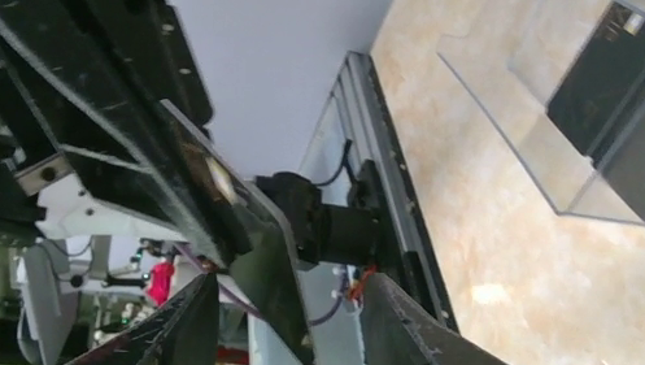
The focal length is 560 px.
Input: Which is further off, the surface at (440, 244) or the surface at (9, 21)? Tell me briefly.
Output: My answer is the surface at (440, 244).
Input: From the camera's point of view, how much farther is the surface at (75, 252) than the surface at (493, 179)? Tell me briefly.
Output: Just about 539 mm.
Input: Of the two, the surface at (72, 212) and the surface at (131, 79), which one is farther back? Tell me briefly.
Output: the surface at (72, 212)
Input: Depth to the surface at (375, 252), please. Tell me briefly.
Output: That's 595 mm.
